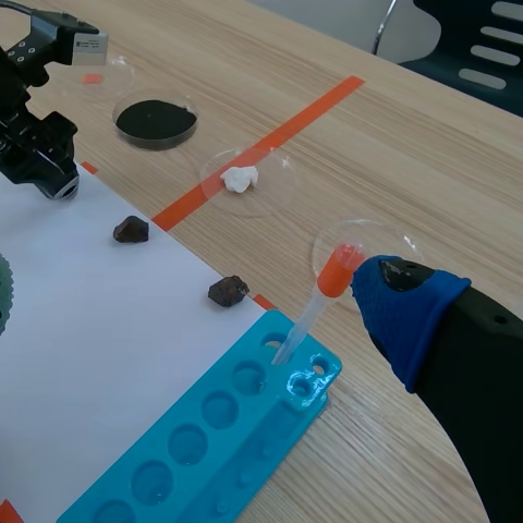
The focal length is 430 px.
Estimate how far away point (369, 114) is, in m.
0.47
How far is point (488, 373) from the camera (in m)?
0.07
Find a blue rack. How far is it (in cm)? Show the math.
Position in the image: (227, 437)
Endpoints: (168, 410), (253, 496)
Size in pixels = sqrt((253 - 168)^2 + (496 - 410)^2) = 121 px
Real size ≈ 6.8 cm
Distance from the camera = focal length * real size / size in pixels = 430 * 6.8 / 121 = 24.2 cm
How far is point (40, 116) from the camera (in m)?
0.45
